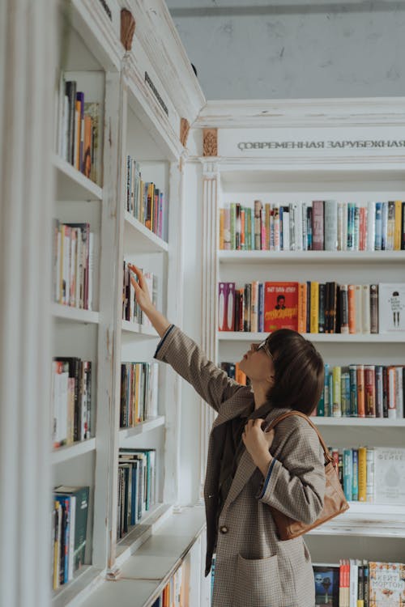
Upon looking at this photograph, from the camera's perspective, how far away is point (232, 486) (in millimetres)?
1913

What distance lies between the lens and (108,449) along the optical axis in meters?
1.87

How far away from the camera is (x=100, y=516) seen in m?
1.85

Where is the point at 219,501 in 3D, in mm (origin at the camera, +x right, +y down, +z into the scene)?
(50, 590, 2041)

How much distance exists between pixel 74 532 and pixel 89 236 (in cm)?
76

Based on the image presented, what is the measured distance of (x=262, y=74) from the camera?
11.7ft

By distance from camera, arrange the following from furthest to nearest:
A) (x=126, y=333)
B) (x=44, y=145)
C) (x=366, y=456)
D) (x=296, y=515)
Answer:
(x=366, y=456) → (x=126, y=333) → (x=296, y=515) → (x=44, y=145)

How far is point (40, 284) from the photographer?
668 millimetres

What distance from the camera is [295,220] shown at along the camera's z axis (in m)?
3.17

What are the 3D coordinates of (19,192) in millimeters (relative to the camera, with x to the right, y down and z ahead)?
(-180, -109, 671)

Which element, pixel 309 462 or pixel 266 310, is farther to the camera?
pixel 266 310

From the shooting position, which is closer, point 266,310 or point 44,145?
point 44,145

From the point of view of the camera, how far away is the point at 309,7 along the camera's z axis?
3547mm

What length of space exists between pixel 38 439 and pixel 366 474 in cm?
267

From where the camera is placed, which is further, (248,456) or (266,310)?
(266,310)

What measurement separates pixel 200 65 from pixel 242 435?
238 cm

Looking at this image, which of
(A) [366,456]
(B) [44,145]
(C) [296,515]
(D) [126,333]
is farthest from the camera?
(A) [366,456]

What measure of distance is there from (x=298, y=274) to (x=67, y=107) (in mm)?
1918

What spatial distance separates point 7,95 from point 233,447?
1547 millimetres

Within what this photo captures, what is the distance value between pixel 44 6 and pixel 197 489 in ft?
8.62

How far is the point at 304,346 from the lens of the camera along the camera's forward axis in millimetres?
1940

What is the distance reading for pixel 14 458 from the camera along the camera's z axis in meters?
0.65

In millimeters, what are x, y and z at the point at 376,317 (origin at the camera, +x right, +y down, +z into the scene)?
(790, 64, 3113)
